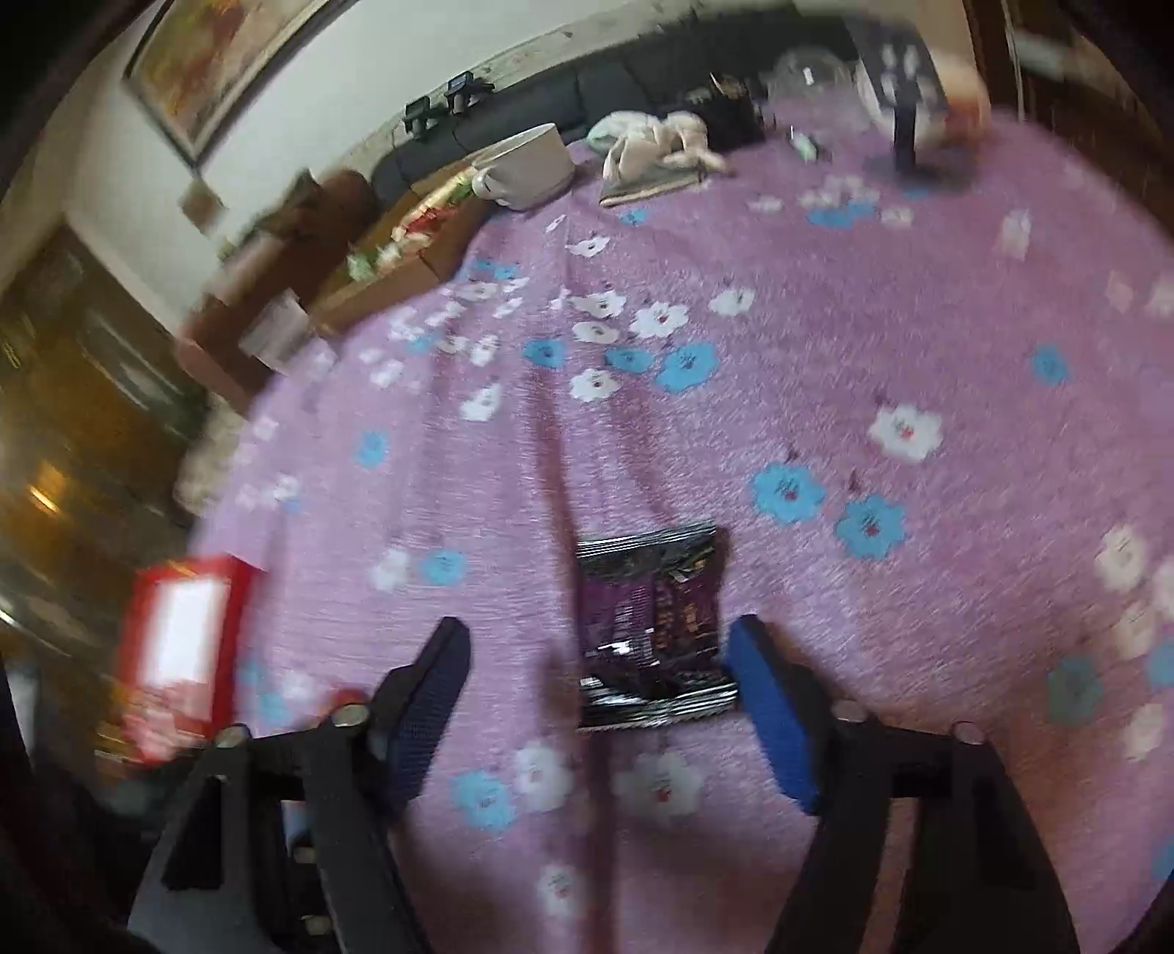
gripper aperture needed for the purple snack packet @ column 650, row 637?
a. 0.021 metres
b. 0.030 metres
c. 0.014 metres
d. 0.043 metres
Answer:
d
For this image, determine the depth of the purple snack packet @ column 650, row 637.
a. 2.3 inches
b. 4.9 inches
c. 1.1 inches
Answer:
b
